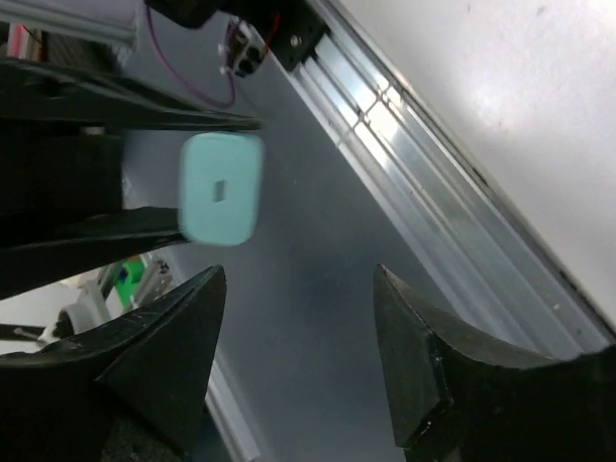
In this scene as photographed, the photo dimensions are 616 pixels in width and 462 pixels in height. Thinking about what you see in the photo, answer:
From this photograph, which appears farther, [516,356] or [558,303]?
[558,303]

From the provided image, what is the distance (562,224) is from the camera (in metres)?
0.309

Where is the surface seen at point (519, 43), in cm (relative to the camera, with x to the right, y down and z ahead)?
(17.1, -15.1, 31.2)

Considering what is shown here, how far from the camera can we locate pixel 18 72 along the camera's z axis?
13.4 centimetres

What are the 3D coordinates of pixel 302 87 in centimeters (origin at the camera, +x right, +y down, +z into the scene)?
(-0.7, -17.0, 46.4)

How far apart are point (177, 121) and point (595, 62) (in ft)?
0.985

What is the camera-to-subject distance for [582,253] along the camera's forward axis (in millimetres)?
303

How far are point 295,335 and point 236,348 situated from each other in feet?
0.459

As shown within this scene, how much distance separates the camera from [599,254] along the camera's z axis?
0.971 ft

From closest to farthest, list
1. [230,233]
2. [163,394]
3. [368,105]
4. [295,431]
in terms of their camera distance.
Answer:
[163,394] < [230,233] < [368,105] < [295,431]

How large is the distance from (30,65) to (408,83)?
0.319m

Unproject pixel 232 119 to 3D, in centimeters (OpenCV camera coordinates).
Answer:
(-3.2, -4.8, 17.0)

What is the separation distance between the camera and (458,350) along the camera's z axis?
0.071m

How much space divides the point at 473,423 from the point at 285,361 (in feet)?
1.677

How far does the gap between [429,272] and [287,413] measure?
308mm

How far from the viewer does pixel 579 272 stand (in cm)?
30.6

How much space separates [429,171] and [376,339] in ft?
0.629

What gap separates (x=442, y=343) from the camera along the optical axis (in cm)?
7.6

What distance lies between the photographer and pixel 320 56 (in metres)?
0.442

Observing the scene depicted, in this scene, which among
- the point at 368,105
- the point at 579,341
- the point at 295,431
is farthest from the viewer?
the point at 295,431

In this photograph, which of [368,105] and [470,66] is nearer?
[470,66]

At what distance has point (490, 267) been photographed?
0.350 m

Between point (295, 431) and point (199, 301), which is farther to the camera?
point (295, 431)
